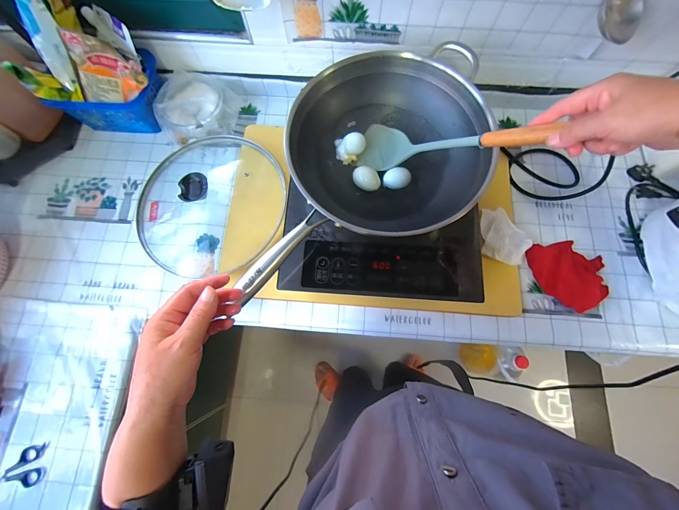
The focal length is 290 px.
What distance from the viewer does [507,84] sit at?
0.643m

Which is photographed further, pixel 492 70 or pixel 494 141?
pixel 492 70

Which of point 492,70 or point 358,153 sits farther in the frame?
point 492,70

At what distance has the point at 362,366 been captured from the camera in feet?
4.174

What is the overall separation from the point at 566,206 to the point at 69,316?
1.051 metres

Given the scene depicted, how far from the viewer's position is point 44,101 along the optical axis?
573 mm

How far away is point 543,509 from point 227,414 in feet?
4.228

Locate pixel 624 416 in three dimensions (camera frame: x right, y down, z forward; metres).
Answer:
(1.559, 0.882, 1.577)

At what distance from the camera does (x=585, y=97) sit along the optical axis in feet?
0.943

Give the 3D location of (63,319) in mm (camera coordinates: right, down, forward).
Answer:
(-549, 128, 573)

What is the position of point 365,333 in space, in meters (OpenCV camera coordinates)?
(0.050, 0.154, 0.564)

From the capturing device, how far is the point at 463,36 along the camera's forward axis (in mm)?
544

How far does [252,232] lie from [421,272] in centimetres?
33.5

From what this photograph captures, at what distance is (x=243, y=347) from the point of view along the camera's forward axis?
4.195ft

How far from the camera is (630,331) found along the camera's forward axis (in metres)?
0.553

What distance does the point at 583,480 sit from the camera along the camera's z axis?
17.9 centimetres

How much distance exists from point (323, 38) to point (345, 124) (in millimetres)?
191

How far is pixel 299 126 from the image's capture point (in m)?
0.486

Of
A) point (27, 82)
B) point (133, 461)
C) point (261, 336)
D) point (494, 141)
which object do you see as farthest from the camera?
point (261, 336)

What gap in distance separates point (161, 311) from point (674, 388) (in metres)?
2.296

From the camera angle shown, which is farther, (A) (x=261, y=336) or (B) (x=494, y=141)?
(A) (x=261, y=336)

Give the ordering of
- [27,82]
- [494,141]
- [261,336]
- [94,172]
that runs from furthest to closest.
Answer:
1. [261,336]
2. [94,172]
3. [27,82]
4. [494,141]

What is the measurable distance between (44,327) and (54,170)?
357mm
